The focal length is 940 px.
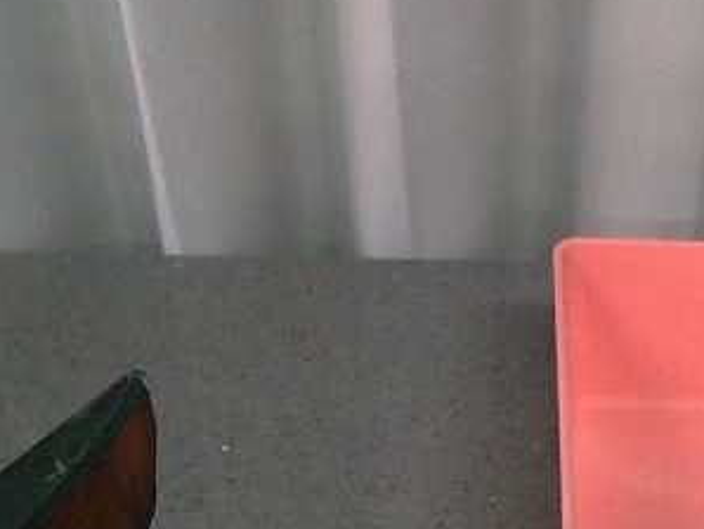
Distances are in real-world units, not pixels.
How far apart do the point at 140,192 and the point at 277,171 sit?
0.333 ft

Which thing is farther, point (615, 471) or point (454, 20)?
point (454, 20)

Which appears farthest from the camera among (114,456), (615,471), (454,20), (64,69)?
(64,69)

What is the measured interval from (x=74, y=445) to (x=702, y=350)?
1.507ft

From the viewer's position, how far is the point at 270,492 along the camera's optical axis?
498 millimetres

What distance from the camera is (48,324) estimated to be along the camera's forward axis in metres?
0.640

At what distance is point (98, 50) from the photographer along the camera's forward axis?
639 mm

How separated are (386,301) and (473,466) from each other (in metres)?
0.160

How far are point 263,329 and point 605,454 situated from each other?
9.14 inches

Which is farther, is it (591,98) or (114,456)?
(591,98)

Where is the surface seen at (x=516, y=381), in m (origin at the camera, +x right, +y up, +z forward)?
(0.096, -0.068, 0.548)

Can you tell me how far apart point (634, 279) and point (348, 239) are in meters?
0.260

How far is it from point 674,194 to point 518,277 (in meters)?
0.120

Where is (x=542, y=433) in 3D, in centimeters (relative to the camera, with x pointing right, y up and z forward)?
(10.4, -9.1, 51.2)

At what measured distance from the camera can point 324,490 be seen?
49.6 centimetres

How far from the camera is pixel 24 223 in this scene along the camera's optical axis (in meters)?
0.720

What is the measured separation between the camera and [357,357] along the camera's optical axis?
58.1cm

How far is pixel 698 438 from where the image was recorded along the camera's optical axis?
1.616 ft

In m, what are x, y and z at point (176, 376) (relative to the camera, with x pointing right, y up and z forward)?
(-0.104, -0.066, 0.583)

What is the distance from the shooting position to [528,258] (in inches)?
26.57

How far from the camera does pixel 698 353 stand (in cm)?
49.6

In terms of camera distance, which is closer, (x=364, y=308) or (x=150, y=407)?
(x=150, y=407)

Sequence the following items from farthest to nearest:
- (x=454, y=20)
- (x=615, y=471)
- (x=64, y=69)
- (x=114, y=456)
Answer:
(x=64, y=69)
(x=454, y=20)
(x=615, y=471)
(x=114, y=456)
